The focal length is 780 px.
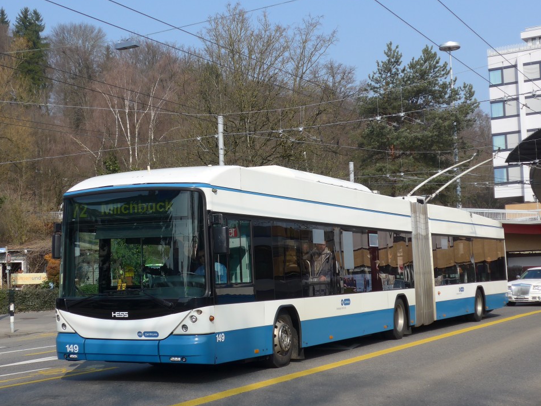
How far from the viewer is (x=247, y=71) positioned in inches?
1438

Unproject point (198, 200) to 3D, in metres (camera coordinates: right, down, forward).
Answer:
(-0.98, -0.04, 10.50)

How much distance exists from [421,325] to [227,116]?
19413 millimetres

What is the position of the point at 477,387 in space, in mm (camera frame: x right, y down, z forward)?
(2701, 2418, 10194)

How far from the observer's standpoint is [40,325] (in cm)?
2805

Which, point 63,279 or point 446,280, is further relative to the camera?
point 446,280

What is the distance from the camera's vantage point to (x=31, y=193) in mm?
52198

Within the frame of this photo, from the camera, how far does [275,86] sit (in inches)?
1458

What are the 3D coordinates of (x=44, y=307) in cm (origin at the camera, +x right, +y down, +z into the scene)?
(-1053, 488, 3584)

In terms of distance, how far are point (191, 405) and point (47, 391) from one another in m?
2.42

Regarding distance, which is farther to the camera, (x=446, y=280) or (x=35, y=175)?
(x=35, y=175)

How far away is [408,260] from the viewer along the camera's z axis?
17667mm

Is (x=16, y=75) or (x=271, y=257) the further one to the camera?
(x=16, y=75)

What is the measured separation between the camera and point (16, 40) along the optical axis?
6131 cm

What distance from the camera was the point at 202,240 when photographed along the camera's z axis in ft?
34.0

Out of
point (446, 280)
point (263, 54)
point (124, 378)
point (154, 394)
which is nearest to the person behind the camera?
point (154, 394)

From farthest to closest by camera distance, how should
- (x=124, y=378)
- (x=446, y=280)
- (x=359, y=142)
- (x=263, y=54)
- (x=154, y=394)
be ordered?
1. (x=359, y=142)
2. (x=263, y=54)
3. (x=446, y=280)
4. (x=124, y=378)
5. (x=154, y=394)

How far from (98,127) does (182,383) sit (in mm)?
47218

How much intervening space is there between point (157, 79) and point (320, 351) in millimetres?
41491

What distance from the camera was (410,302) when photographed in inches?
685

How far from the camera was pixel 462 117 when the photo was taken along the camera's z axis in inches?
2011

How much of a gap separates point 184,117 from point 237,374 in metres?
27.5

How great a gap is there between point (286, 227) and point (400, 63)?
43903 mm
